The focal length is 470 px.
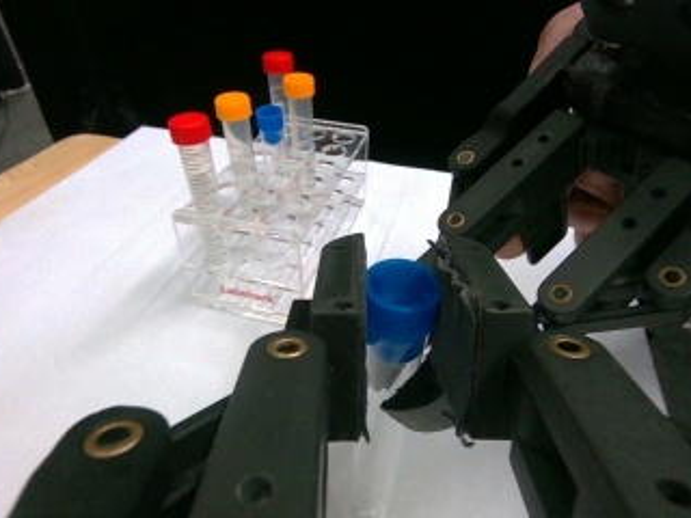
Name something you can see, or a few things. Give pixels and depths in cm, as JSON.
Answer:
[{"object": "blue cap", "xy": [400, 305], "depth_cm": 9.5}]

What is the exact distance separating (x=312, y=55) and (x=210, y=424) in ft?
3.152

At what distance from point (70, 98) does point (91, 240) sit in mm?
1137

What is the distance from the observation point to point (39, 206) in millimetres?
408

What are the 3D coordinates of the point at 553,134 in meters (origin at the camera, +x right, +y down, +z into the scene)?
(0.059, -0.035, 0.132)

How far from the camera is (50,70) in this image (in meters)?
1.211

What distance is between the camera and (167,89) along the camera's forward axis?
1.182 meters

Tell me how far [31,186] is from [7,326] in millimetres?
224

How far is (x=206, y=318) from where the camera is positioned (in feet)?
1.019

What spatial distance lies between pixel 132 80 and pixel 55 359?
1.157m

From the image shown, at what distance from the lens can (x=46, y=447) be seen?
0.238 meters

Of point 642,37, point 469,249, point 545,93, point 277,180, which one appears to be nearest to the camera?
point 469,249

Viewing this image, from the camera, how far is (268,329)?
30.4 cm

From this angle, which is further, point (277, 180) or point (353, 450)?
point (277, 180)

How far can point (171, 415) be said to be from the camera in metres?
0.253

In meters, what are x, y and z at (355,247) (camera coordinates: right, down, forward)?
(0.002, -0.002, 0.097)

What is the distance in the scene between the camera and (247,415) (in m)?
0.057

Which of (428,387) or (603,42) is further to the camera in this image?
(603,42)
